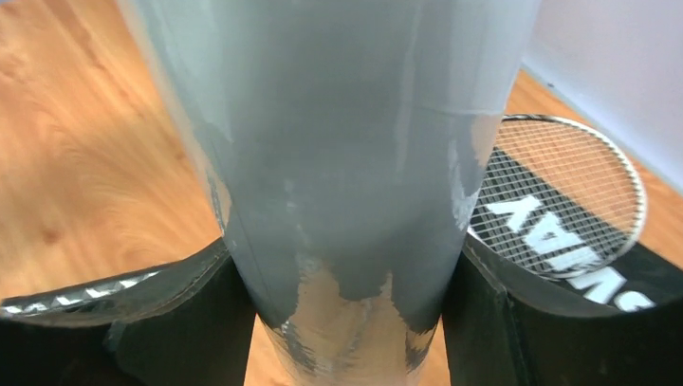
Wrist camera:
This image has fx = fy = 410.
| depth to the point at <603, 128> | 21.3 inches |
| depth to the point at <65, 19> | 20.5 inches |
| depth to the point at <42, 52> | 19.4 inches |
